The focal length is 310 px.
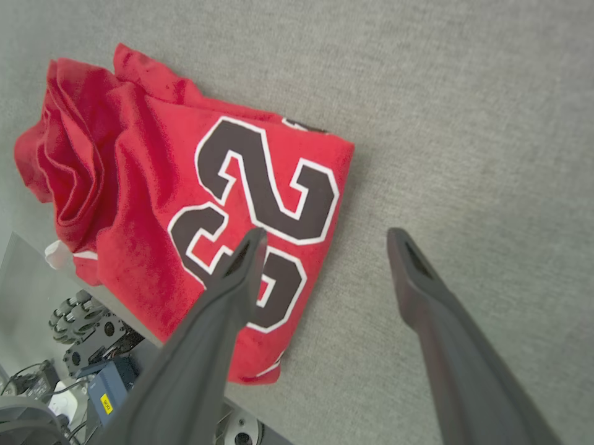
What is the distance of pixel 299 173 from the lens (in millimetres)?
147

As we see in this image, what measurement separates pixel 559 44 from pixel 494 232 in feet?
0.317

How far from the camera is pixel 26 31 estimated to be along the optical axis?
313 mm

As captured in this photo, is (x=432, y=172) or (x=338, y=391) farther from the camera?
(x=338, y=391)

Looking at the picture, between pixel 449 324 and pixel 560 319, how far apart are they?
108mm

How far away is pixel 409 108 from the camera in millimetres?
158

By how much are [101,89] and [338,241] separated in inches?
7.02

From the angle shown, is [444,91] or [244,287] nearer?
[244,287]

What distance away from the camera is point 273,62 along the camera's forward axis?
0.191 metres

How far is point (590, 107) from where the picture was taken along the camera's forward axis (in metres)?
0.126

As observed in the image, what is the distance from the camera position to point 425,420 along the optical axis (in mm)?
156

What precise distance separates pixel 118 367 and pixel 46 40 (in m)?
0.491

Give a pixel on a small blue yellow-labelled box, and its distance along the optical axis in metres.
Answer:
[112, 386], 0.531 metres

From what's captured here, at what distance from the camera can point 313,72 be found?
180 mm

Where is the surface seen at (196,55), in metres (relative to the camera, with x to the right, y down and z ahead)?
(-0.071, -0.117, 0.216)

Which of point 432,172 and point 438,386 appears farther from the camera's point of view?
point 432,172

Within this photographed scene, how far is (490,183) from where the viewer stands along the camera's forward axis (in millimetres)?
142

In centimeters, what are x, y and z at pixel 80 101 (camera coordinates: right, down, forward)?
(-13.1, -7.4, 19.0)
